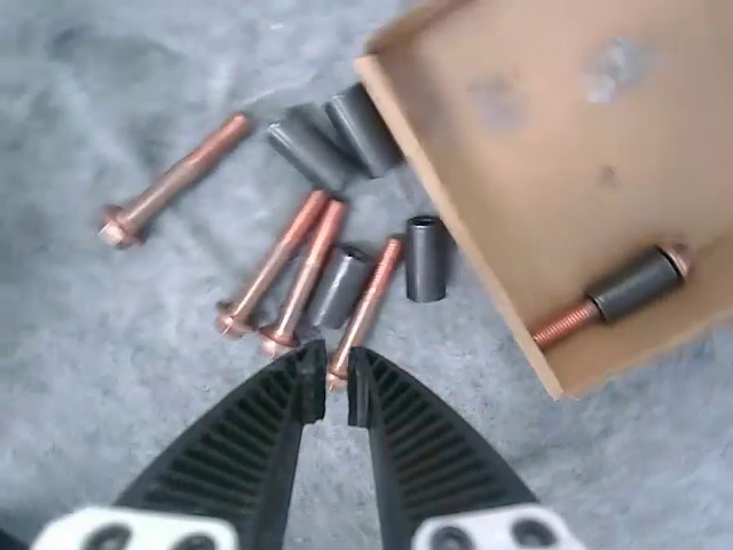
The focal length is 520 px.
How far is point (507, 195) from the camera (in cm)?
23.2
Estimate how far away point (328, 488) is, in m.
0.274
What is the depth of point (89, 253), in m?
0.233
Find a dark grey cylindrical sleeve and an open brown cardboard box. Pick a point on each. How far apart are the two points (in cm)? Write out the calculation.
Dark grey cylindrical sleeve: at (424, 258), depth: about 22.7 cm
Open brown cardboard box: at (538, 160), depth: about 22.8 cm
Gap across the image: about 6.6 cm
Depth gap = 22.8 - 22.7 = 0.1 cm
Straight-line distance = sqrt(gap across the image^2 + depth gap^2) = sqrt(6.6^2 + 0.1^2) = 6.6 cm
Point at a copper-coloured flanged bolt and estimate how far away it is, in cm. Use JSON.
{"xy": [367, 298], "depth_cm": 23.7}
